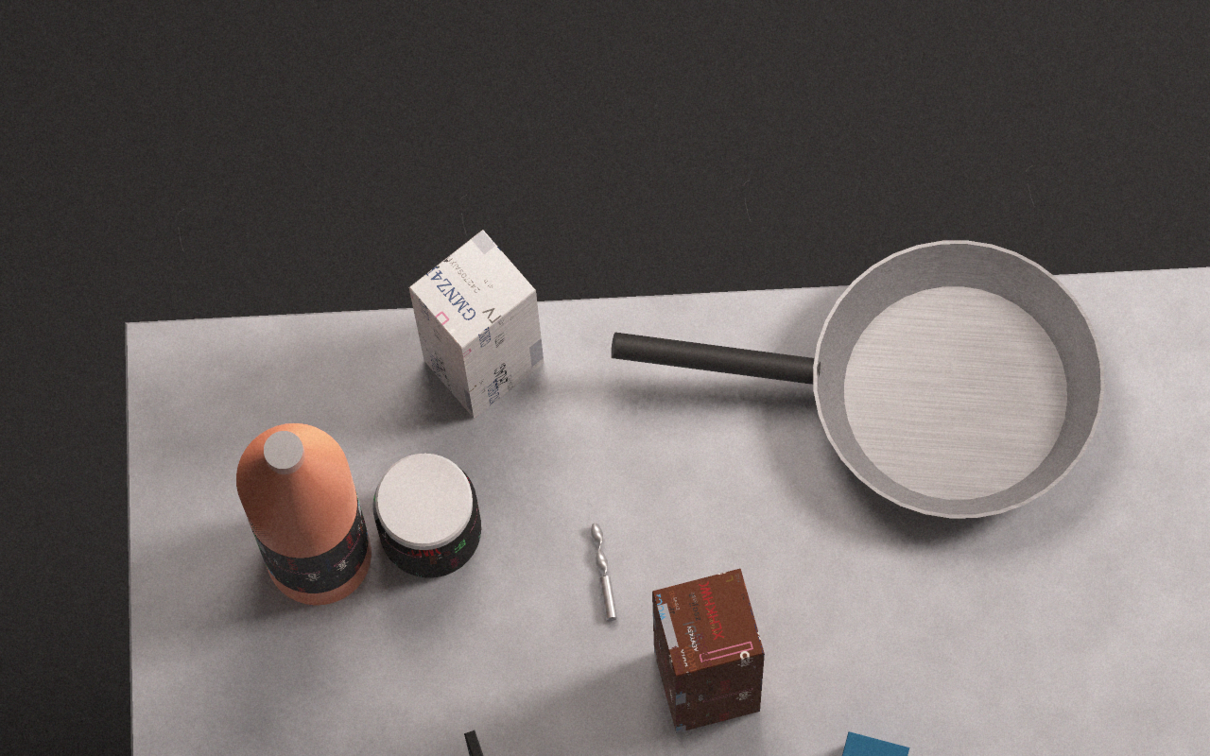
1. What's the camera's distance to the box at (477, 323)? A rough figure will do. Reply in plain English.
That's 3.3 m.
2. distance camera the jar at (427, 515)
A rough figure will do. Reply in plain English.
The depth is 3.3 m.
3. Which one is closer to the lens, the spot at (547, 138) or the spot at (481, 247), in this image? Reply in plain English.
Looks like the spot at (481, 247).
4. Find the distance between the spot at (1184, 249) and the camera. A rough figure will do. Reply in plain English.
4.2 m from the camera.
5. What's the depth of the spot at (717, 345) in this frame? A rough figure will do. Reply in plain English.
It's about 3.5 m away.
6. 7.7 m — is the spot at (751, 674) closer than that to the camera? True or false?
True
